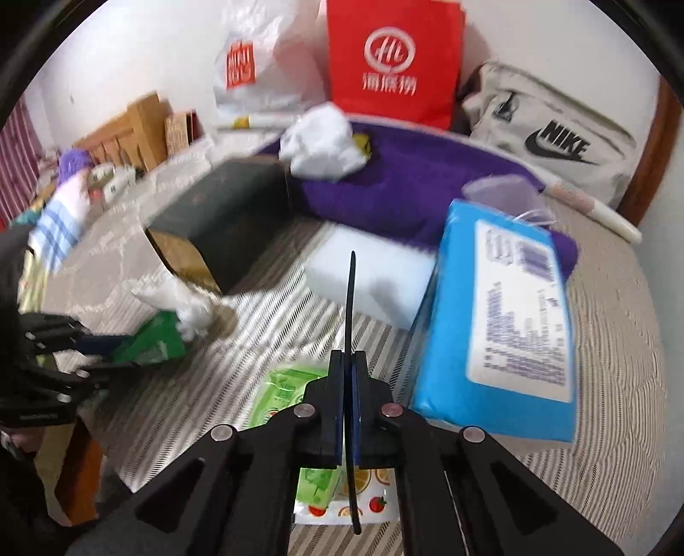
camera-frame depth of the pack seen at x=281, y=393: 13 cm
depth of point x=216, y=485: 4 cm
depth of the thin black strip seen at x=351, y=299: 13 cm
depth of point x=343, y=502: 11 cm
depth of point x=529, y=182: 26 cm
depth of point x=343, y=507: 11 cm
